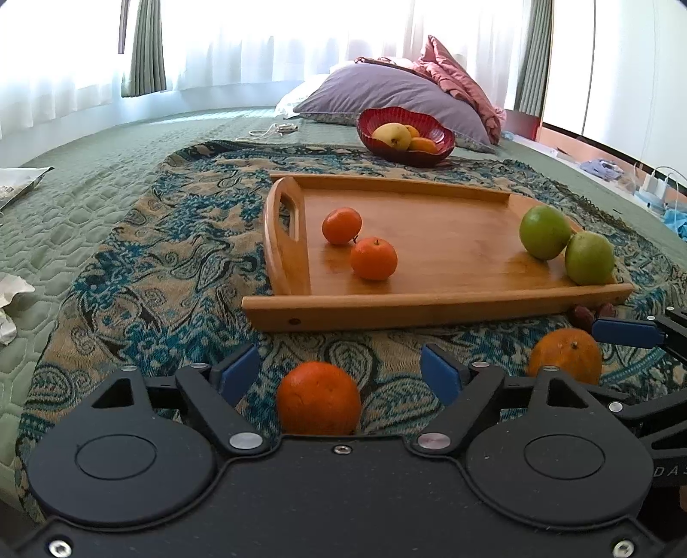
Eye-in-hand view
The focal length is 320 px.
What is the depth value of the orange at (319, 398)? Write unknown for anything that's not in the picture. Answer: approximately 0.131m
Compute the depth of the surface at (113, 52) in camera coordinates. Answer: approximately 0.983m
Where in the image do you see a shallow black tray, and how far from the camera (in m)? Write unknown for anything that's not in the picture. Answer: unknown
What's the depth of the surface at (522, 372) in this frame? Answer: approximately 0.179m
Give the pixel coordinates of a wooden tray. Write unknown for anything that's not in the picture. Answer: (433, 302)
